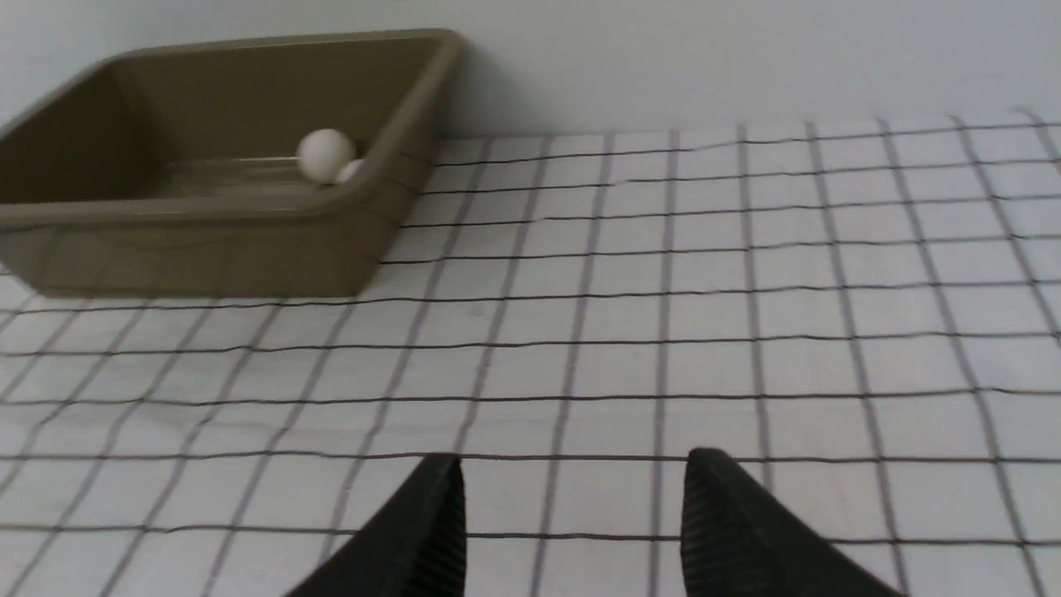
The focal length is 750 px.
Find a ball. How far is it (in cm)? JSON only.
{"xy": [326, 148], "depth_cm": 56.4}
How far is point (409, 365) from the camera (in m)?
0.42
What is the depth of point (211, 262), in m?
0.46
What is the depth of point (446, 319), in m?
0.44
